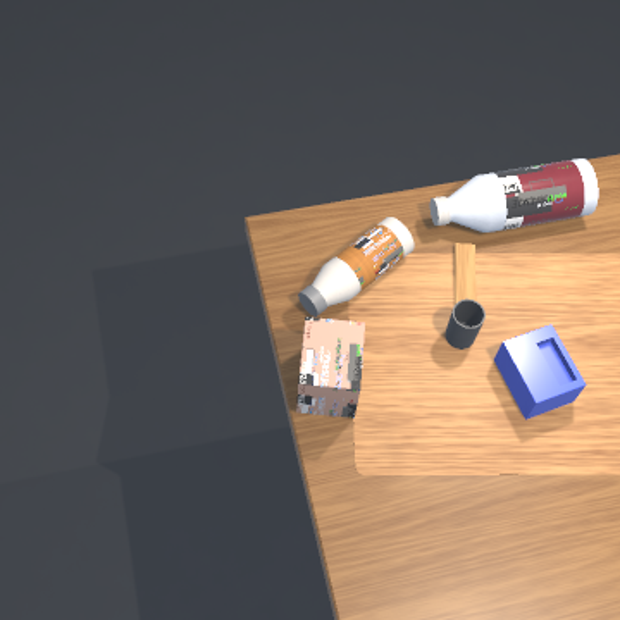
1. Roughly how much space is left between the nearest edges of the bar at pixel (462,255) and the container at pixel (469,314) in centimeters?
0.7
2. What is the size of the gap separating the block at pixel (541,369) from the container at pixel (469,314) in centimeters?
2.6
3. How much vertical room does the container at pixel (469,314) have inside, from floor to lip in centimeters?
4.4
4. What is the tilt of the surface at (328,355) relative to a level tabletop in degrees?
0
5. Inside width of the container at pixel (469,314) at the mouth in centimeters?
2.9
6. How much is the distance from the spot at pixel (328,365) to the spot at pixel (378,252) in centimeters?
15.5
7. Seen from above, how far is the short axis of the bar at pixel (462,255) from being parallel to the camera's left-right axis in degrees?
0
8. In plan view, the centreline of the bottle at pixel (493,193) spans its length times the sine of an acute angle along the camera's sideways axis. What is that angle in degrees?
73
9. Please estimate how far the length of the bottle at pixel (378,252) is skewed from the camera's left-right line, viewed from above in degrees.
42
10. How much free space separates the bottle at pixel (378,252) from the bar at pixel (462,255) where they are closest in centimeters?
4.8
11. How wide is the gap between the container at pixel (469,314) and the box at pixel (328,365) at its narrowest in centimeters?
9.1
